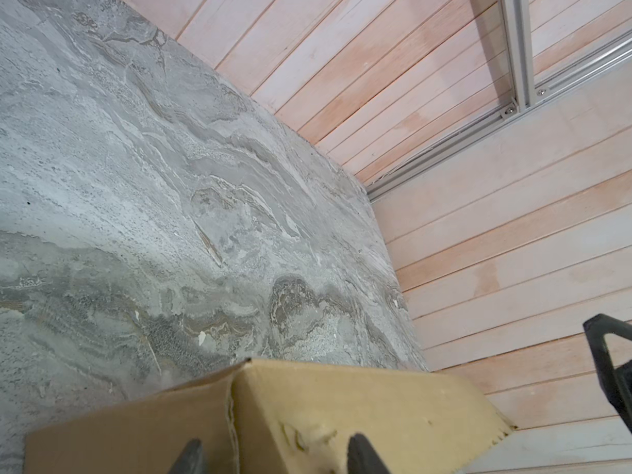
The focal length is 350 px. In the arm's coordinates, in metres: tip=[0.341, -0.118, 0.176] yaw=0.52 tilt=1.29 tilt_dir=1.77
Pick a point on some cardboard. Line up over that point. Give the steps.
Cardboard: pixel (273, 414)
Going straight down, the gripper lands at: (272, 459)
Error right in the image ≈ -0.005 m
Error up in the image ≈ 0.010 m
Image right, in the arm's axes = (cos(yaw), sin(yaw)) = (cos(0.52), sin(0.52)) = (0.868, 0.497)
Image up, in the arm's axes = (-sin(yaw), cos(yaw)) = (-0.497, 0.868)
Move = error right × image right + error up × image up = -0.005 × (0.868, 0.497) + 0.010 × (-0.497, 0.868) = (-0.009, 0.006) m
New position = tip + move = (0.341, -0.118) + (-0.009, 0.006) = (0.332, -0.112) m
Length of the move = √((-0.009)² + 0.006²) = 0.011 m
Lined up before the move (within 0.02 m)? 0.011 < 0.02, so yes
